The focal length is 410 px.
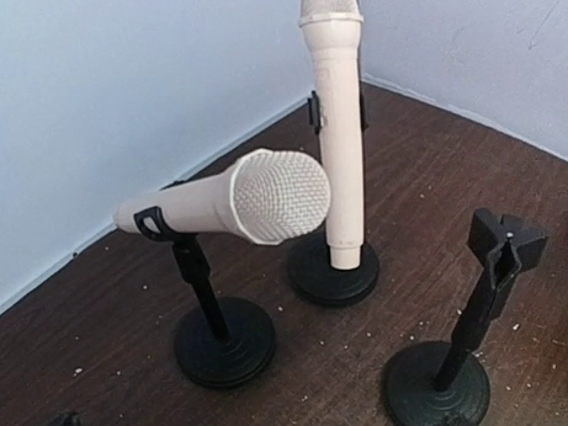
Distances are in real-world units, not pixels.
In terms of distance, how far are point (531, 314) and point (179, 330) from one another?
406mm

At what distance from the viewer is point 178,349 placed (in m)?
0.422

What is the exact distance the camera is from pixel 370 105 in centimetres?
77.1

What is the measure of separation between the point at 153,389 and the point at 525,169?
24.54 inches

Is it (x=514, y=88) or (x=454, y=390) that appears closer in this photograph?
(x=454, y=390)

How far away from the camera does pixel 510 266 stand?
208 mm

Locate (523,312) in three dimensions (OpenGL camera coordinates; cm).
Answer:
(27.9, -11.2, -41.9)

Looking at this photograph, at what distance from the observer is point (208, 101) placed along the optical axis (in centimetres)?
67.2

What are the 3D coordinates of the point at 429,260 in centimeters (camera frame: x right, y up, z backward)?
(18.0, -5.7, -49.1)

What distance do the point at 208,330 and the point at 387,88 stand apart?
2.260 ft

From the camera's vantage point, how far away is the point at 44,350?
1.463 ft

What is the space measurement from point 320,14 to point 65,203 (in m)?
0.461

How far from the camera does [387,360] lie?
40.5 centimetres

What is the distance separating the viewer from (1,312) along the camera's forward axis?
1.631 feet

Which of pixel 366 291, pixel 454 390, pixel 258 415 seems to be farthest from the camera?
pixel 366 291

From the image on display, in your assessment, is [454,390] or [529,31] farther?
[529,31]

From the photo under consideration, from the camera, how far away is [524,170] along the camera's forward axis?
23.37 inches

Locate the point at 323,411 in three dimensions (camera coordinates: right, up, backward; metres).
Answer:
(0.041, -0.193, -0.371)

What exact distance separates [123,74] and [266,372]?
0.440m

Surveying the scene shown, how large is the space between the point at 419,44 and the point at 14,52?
0.717 m

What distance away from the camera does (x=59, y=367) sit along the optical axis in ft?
1.405

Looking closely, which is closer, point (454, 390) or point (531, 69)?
point (454, 390)

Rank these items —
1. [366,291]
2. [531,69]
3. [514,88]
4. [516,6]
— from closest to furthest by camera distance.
[366,291] → [516,6] → [531,69] → [514,88]
